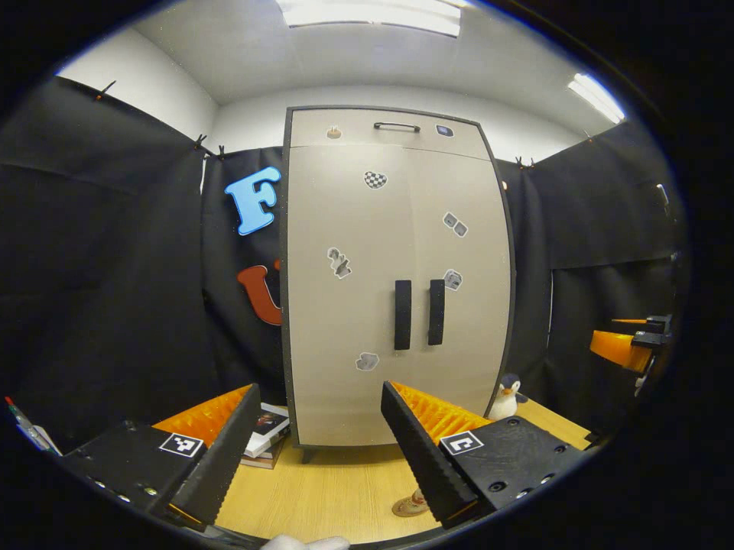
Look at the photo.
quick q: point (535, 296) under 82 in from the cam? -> yes
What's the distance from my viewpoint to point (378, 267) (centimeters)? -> 46 cm
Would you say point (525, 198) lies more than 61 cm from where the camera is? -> yes
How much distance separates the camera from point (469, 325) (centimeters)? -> 49 cm
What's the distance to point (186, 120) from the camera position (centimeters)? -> 94 cm
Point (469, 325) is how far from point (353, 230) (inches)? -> 13 in
